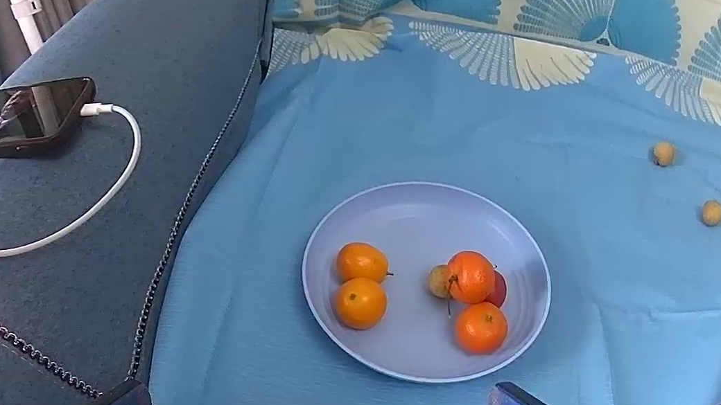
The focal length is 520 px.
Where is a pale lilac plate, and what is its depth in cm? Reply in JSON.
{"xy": [419, 222], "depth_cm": 43.7}
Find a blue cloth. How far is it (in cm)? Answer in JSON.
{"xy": [674, 316], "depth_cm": 36.8}
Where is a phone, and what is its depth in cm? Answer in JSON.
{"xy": [30, 119], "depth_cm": 30.2}
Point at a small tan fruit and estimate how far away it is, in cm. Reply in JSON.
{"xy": [712, 210], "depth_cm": 41.9}
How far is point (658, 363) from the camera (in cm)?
34.3
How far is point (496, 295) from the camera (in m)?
0.369
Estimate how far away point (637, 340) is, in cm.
35.8
